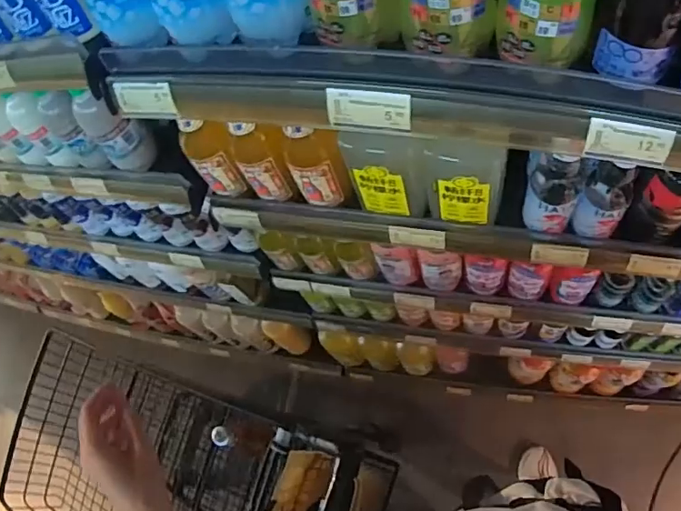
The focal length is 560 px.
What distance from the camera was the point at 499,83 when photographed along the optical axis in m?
0.376

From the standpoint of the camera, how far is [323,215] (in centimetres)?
65.8

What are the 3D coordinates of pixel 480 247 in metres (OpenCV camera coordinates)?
(0.159, -0.009, 0.624)

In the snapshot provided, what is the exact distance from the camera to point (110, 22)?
1.316 feet

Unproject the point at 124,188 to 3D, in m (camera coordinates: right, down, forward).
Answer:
(-0.294, -0.084, 0.706)

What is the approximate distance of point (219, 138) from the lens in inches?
23.06

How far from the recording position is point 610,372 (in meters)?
1.106

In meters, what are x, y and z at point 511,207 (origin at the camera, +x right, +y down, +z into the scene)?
(0.198, -0.057, 0.629)

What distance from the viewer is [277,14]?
38.0cm

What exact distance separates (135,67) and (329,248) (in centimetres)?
43.8

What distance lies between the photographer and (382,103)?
0.406 metres

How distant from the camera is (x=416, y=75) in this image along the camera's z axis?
1.280 feet

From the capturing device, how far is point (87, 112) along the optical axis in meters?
0.565
